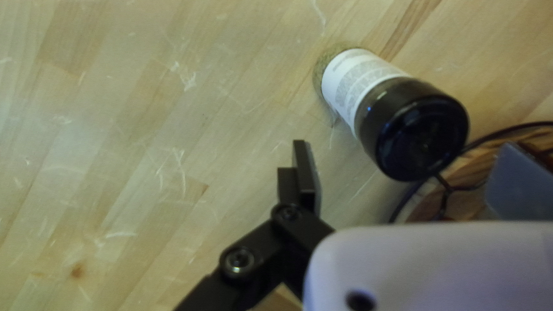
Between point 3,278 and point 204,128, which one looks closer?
point 204,128

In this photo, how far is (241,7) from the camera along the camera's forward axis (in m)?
0.20

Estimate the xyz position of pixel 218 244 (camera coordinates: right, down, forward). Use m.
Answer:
(-0.053, 0.081, 0.303)

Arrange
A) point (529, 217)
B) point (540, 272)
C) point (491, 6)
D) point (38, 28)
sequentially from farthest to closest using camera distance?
point (491, 6) > point (38, 28) > point (529, 217) > point (540, 272)

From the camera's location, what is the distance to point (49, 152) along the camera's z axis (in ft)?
0.76

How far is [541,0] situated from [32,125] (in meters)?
0.37

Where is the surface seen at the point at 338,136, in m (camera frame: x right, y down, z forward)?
(0.050, -0.015, 0.267)

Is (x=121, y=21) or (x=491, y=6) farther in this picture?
(x=491, y=6)

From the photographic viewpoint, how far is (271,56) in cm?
22.4

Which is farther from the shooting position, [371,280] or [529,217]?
[529,217]

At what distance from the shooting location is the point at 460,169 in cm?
27.3

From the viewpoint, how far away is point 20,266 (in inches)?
10.86

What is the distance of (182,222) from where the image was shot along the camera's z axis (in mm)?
284

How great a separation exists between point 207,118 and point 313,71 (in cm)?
8.4

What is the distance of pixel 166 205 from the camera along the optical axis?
27.1 centimetres

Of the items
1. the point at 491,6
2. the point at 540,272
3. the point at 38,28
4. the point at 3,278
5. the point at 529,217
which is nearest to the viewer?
the point at 540,272

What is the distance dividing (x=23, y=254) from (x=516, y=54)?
0.43 m

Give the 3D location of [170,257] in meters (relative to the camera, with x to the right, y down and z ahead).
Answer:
(-0.097, 0.093, 0.301)

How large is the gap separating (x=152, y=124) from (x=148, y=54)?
5.0 centimetres

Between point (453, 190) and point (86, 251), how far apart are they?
1.034 feet

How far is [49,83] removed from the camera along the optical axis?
0.21 m

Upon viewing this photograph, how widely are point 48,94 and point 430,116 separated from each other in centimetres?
22.7

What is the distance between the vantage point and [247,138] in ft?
0.83
